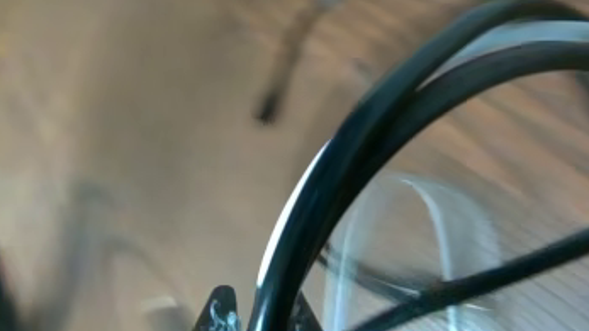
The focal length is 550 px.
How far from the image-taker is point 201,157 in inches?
15.87

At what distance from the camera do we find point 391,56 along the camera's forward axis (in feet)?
1.000

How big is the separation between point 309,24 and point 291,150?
83mm

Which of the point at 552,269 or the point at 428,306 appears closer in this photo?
the point at 552,269

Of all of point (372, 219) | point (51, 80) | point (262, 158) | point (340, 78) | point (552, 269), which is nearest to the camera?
point (552, 269)

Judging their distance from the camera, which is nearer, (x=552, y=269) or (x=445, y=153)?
(x=552, y=269)

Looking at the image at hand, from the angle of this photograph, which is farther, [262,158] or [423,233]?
[262,158]

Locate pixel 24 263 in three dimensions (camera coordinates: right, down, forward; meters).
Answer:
(-0.294, 0.108, 0.580)

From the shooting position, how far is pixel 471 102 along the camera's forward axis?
26.7cm

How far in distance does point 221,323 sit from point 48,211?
1.785 feet

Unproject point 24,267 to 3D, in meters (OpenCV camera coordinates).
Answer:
(-0.293, 0.111, 0.577)

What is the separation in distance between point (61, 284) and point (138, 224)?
0.134m

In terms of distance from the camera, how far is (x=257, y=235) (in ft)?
1.135

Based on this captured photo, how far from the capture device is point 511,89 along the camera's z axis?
0.838 feet

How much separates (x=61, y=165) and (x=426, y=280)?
43.8cm

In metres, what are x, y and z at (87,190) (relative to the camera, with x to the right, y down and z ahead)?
(-0.200, 0.025, 0.516)

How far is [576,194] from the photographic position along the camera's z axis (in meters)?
0.229

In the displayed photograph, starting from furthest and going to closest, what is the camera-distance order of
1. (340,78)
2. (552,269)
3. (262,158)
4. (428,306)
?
(262,158)
(340,78)
(428,306)
(552,269)

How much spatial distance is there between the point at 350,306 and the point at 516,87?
13.3 cm

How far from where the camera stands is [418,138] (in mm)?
282

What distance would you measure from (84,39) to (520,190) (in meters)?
0.515

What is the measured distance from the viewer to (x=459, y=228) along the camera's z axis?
0.258 metres

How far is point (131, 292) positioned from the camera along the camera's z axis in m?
0.428
